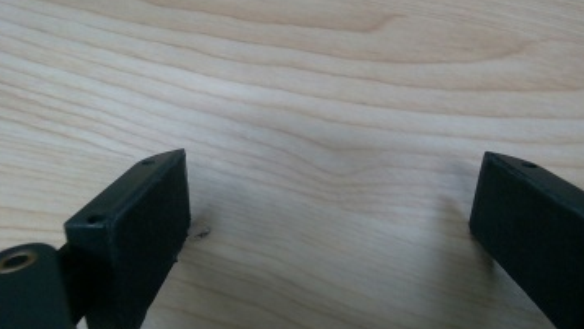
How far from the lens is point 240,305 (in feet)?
0.305

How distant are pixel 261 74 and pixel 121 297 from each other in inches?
3.43

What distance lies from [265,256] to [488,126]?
0.083m

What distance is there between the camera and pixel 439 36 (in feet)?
0.438

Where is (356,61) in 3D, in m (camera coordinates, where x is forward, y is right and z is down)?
(0.129, 0.024, -0.038)

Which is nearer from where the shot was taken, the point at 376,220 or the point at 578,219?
the point at 578,219

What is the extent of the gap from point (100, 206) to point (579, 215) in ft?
0.276

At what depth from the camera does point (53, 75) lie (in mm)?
128

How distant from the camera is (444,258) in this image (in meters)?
0.097

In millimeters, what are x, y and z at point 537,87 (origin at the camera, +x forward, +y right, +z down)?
(122, 86, -27)

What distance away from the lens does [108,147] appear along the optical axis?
0.115m

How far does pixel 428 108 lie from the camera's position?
11.9cm

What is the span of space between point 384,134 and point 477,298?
53mm

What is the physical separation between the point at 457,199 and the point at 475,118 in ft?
0.102

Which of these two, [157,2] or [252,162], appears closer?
[252,162]

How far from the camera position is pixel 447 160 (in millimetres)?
110

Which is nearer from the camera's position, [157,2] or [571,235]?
[571,235]

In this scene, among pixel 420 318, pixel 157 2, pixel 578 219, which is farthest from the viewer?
pixel 157 2

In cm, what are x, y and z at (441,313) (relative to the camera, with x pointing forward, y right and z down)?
(9.1, 3.8, 3.8)

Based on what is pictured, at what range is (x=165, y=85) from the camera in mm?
125

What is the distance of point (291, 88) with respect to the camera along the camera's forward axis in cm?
12.3

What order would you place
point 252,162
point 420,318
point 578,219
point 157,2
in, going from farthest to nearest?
point 157,2 → point 252,162 → point 420,318 → point 578,219

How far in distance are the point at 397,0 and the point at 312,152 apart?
0.079m
